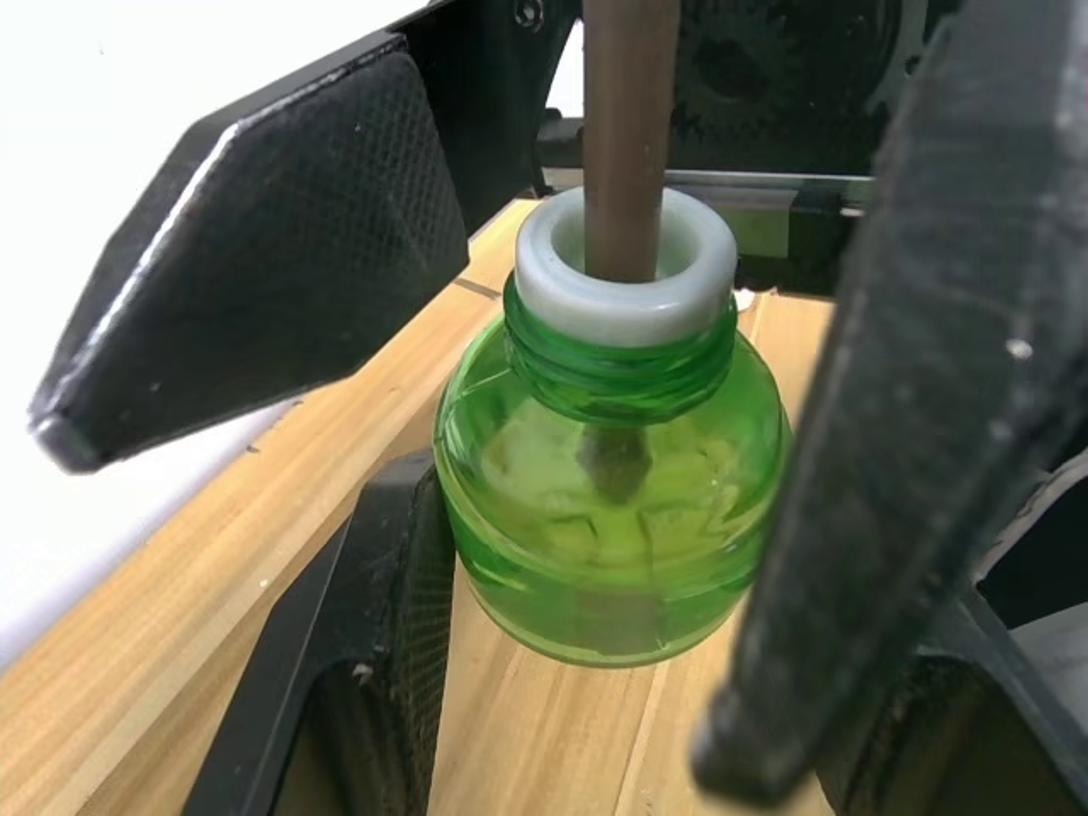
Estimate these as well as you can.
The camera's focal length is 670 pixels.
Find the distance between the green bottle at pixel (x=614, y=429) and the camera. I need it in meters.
Around 0.065 meters.
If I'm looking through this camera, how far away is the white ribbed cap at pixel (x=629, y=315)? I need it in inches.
It's about 2.2 inches away.
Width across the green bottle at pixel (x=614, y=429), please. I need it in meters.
My estimate is 0.038 meters.
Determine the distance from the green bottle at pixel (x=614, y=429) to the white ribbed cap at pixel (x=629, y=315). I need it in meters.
Estimated: 0.013 meters.
